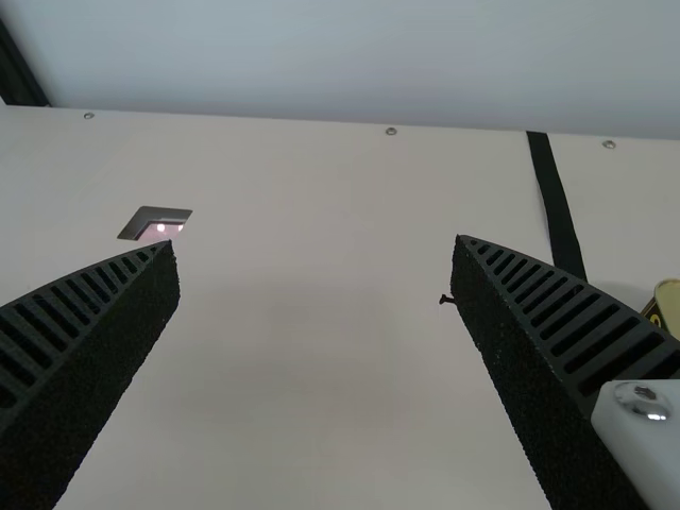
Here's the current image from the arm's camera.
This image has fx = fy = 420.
Less than 20 cm from the camera: is that where the spot at (538, 231) is? nope
Can you tell me whether the spot at (557, 313) or the spot at (629, 270) is closer to the camera? the spot at (557, 313)
Tell me the distance from the viewpoint to the spot at (312, 262). 38.4 cm
Is it the case that the spot at (244, 338) is closer to the camera than the spot at (155, 121)? yep
